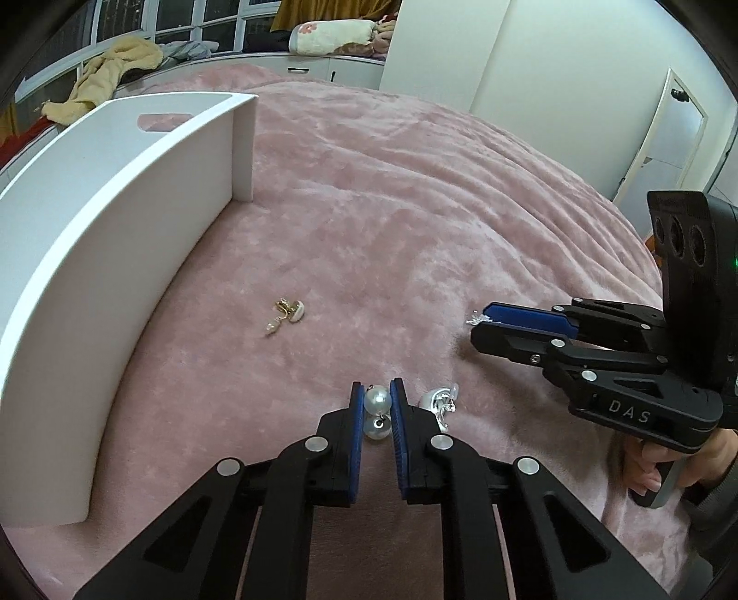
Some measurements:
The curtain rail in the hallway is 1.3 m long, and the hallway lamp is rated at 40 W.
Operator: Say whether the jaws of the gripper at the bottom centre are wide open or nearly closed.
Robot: The jaws are nearly closed.
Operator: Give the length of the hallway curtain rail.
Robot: The hallway curtain rail is 1.3 m long.
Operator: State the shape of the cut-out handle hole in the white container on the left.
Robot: The handle hole is a rounded oblong.
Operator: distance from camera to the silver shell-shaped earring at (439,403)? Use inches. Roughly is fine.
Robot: 6 inches.
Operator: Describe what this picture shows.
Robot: Two black grippers with blue jaw pads, one of them held by a person's hand, are handling small pieces of jewellery on a pink plush blanket beside a white container.
